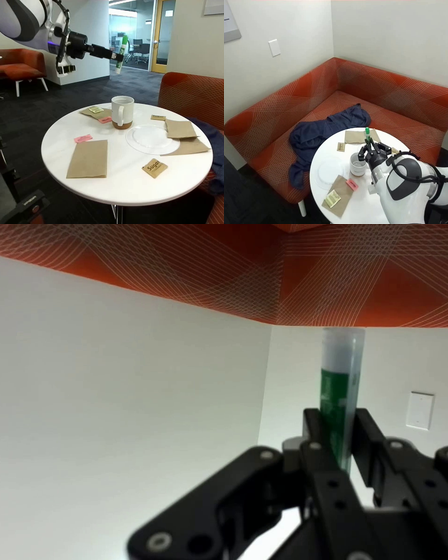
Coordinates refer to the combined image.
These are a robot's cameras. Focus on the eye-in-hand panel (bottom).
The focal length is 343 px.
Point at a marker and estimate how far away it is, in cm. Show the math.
Location: (336, 385)
Edge pixels: (319, 398), (357, 401)
Span in the image = √((357 - 319)² + (401 - 398)²) = 38 px
Actual span ≈ 1.7 cm
Distance = focal length · actual span / span in the image = 343 · 1.7 / 38 = 15.3 cm
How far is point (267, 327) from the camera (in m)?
1.63
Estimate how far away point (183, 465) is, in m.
1.41
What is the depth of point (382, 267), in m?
1.07
